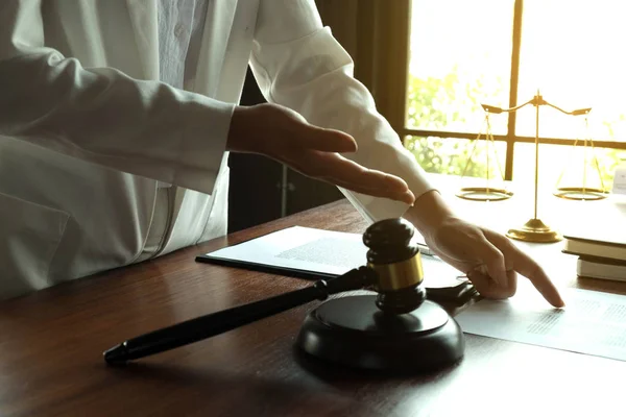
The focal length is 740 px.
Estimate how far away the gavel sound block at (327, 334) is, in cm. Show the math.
Edge pixels: (110, 363), (405, 223)
Physical span ≈ 31.9 cm
Span in pixels = √((405 - 110)² + (363 - 223)²) = 327 px
Depth = focal length × physical span / span in pixels = 740 × 31.9 / 327 = 72.2 cm
